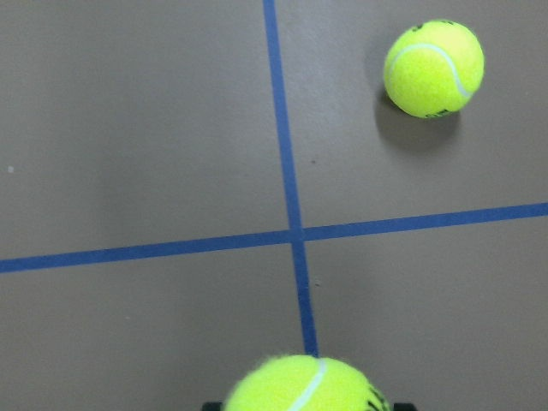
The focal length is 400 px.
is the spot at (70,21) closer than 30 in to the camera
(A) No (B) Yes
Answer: B
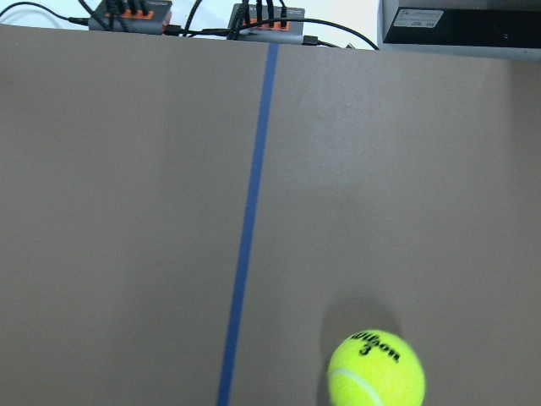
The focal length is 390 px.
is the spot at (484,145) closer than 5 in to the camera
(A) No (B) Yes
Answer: A
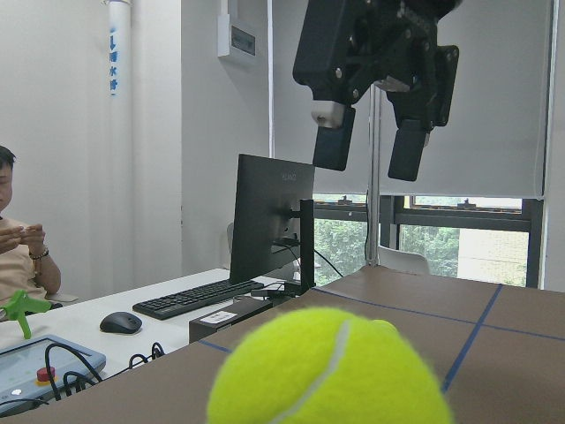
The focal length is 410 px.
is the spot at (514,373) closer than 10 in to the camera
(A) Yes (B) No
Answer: B
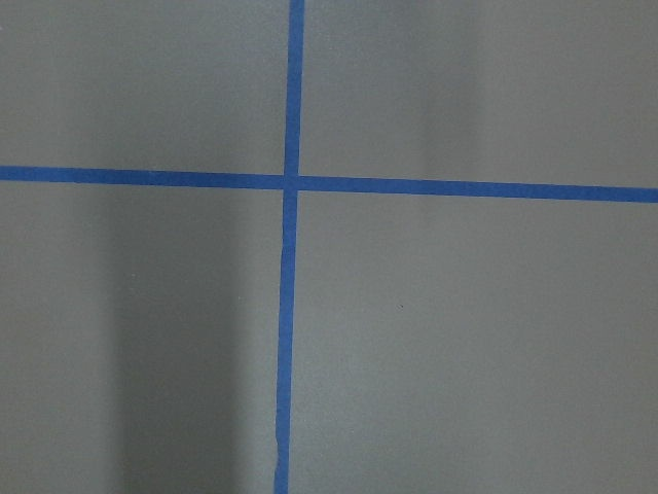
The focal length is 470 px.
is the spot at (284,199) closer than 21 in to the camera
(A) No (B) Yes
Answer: B
